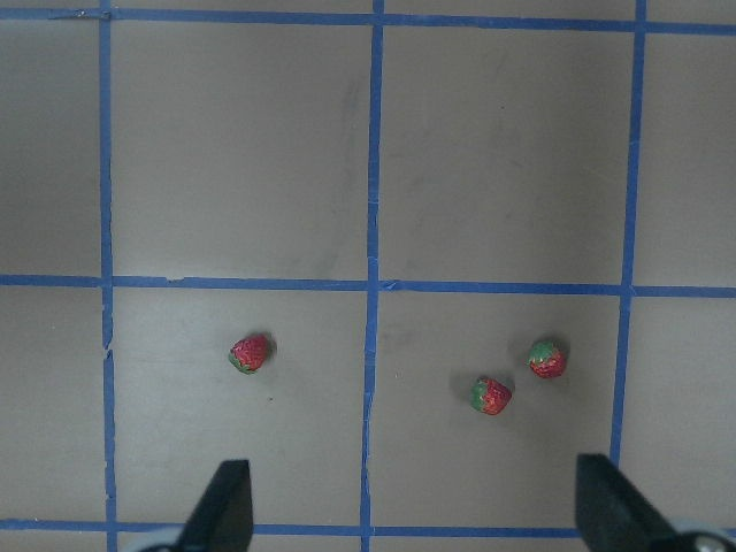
Find the distance between the point at column 136, row 439 and the camera.
50.1 centimetres.
How far back from the lens is the point at column 530, row 32?
47.2 centimetres.
Range to the point at column 556, row 373?
47.4 centimetres.
Depth reading at the point at column 392, row 28?
47.0 centimetres.
Find the depth of the point at column 420, row 68.
47.4 centimetres.
Depth to the point at column 189, row 372, please.
49.6 centimetres.
Please compute the straight-line distance between the point at column 392, row 28 and the point at column 22, row 339.
43.9 centimetres.
